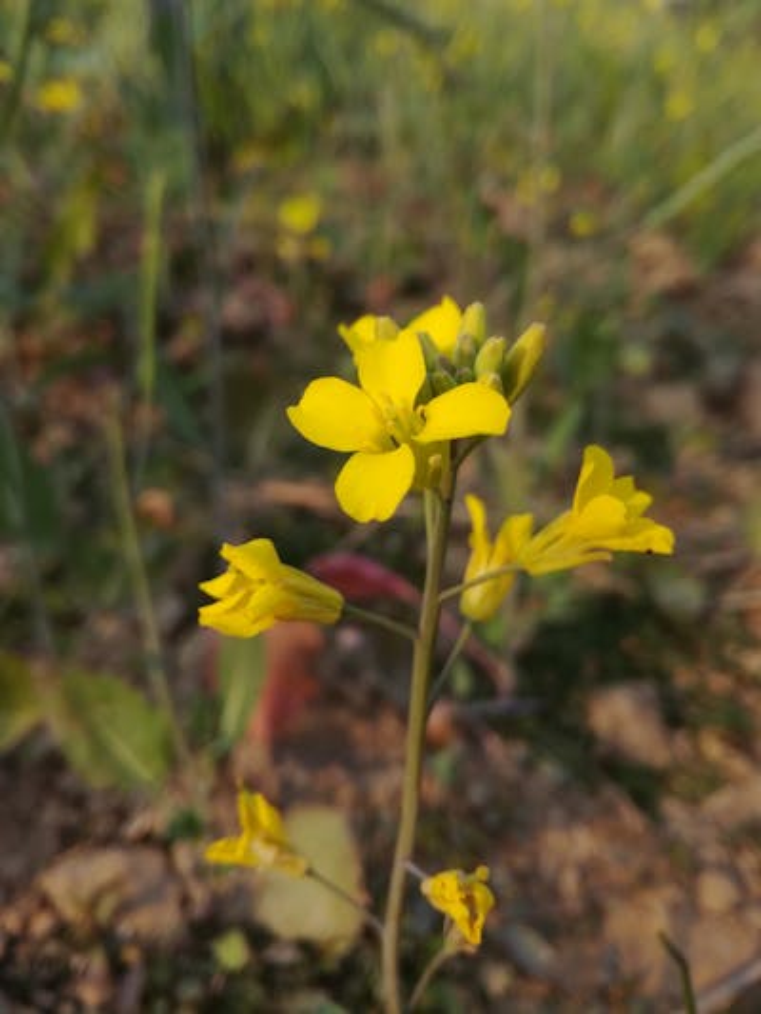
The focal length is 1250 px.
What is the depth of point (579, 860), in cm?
21.2
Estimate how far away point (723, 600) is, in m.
0.265
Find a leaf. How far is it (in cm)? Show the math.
Location: (311, 895)
Opposite edges: (309, 940), (324, 807)
Apparent span = √((324 − 309)² + (940 − 807)²) = 134 px
Actual span ≈ 2.1 cm
Distance from the camera = focal length × actual span ÷ apparent span = 1250 × 2.1 ÷ 134 = 19.6 cm
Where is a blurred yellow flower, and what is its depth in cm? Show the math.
Location: (265, 592)
Opposite edges: (200, 586), (343, 600)
Apparent span = √((343 − 200)² + (600 − 586)²) = 144 px
Actual span ≈ 1.6 cm
Distance from the camera = focal length × actual span ÷ apparent span = 1250 × 1.6 ÷ 144 = 13.9 cm
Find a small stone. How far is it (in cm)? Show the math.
Location: (117, 891)
Opposite edges: (42, 874), (181, 906)
Apparent span = √((181 − 42)² + (906 − 874)²) = 143 px
Actual span ≈ 2.3 cm
Distance from the camera = focal length × actual span ÷ apparent span = 1250 × 2.3 ÷ 143 = 20.1 cm
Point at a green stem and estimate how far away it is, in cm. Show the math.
Location: (415, 741)
Opposite edges: (385, 1011), (449, 489)
Apparent span = √((449 − 385)² + (1011 − 489)²) = 526 px
Actual span ≈ 6.0 cm
Distance from the camera = focal length × actual span ÷ apparent span = 1250 × 6.0 ÷ 526 = 14.3 cm
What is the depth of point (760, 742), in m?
0.240
